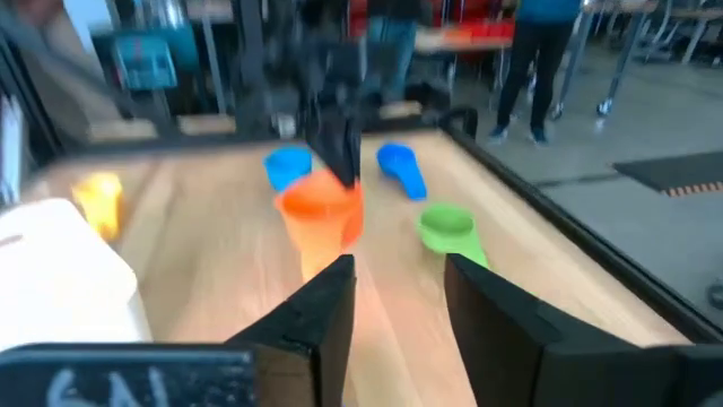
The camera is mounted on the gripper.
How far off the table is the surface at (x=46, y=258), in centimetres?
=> 3.1cm
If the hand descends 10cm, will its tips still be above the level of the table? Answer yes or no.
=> Yes
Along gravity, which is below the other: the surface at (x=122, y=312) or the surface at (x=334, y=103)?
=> The surface at (x=122, y=312)
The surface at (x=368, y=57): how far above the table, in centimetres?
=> 21.2cm
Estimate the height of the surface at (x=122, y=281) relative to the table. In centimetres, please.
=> 7.9cm
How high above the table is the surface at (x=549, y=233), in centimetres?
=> 0.0cm
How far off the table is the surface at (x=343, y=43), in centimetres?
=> 22.1cm
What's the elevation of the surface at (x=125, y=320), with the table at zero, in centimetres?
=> 6.0cm
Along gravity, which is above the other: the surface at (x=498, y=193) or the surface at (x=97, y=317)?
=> The surface at (x=97, y=317)
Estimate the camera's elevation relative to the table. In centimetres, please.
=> 26.6cm
